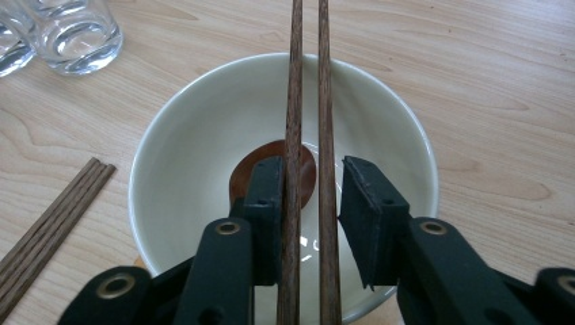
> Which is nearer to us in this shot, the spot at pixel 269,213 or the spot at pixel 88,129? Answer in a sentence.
The spot at pixel 269,213 is nearer.
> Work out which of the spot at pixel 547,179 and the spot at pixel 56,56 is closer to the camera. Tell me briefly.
The spot at pixel 547,179, it seems.
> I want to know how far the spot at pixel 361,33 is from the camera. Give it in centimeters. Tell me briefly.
Estimated at 24.9 centimeters.
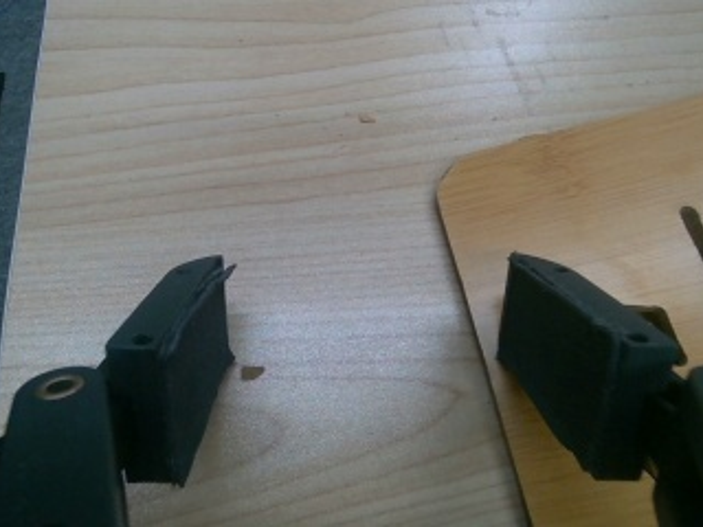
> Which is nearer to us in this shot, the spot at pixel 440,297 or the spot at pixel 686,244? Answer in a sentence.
The spot at pixel 686,244 is nearer.
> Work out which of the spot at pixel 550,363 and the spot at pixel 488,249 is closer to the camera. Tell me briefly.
The spot at pixel 550,363, it seems.
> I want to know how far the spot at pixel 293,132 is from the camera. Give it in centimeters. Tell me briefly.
Estimated at 13.6 centimeters.
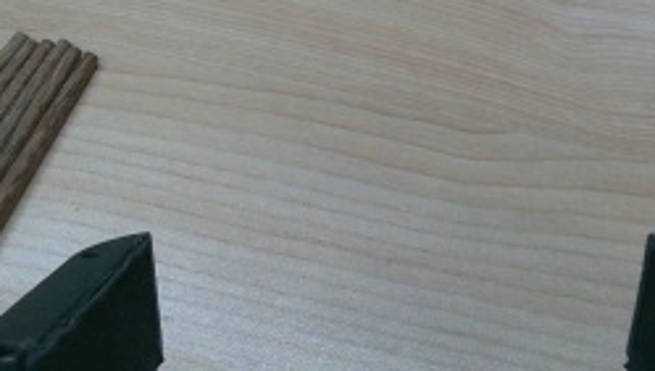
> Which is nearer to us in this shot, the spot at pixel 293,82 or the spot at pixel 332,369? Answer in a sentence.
The spot at pixel 332,369 is nearer.
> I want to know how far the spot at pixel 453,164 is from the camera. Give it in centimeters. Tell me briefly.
Estimated at 16.9 centimeters.
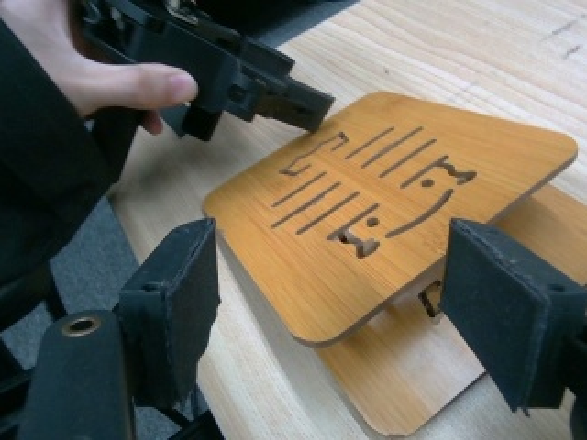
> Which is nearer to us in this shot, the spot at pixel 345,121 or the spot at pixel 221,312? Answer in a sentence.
The spot at pixel 221,312 is nearer.
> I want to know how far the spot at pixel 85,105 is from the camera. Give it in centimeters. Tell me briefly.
Estimated at 17.8 centimeters.
